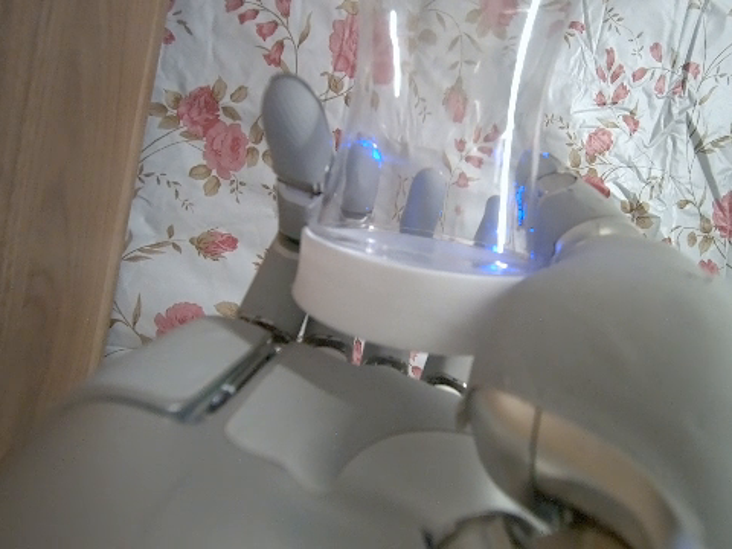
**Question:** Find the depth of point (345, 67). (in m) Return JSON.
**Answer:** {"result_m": 0.428}

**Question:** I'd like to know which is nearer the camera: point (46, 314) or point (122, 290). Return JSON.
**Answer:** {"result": "point (46, 314)"}

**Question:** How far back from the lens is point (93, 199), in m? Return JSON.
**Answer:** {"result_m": 0.369}

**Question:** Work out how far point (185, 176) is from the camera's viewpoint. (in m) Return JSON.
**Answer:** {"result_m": 0.446}

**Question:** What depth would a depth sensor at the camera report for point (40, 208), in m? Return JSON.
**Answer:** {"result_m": 0.323}

